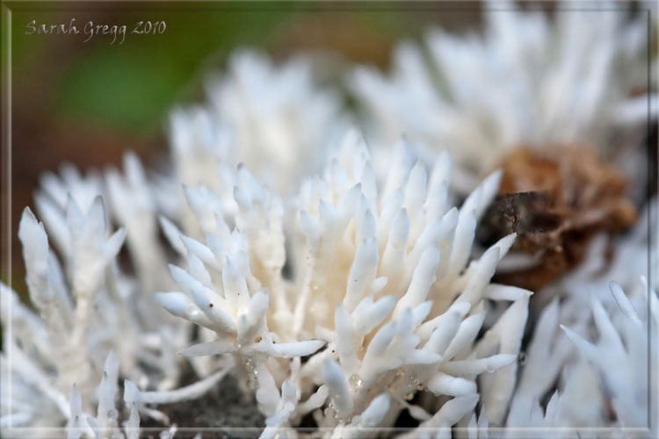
What depth would a depth sensor at the camera report for the surface at (x=493, y=147)?
A: 7.5 inches
B: 4.9 inches
Answer:
B
Distance of the brown dried debris from the lens?
A: 0.7 inches
B: 2.3 inches
C: 4.2 inches
D: 1.3 inches
Answer:
C
Let me know the depth of the surface at (x=648, y=162).
A: 4.8 inches
B: 10.1 inches
Answer:
A
When you look at this picture and think about how far things are from the camera, which would you say is nearer, the surface at (x=651, y=72) or the surface at (x=314, y=236)?
A: the surface at (x=314, y=236)
B: the surface at (x=651, y=72)
Answer:
A
Checking: how far is the surface at (x=314, y=236) from the brown dried debris located at (x=555, y=208)?
A: 1.9 inches
B: 1.2 inches
C: 0.8 inches
Answer:
B
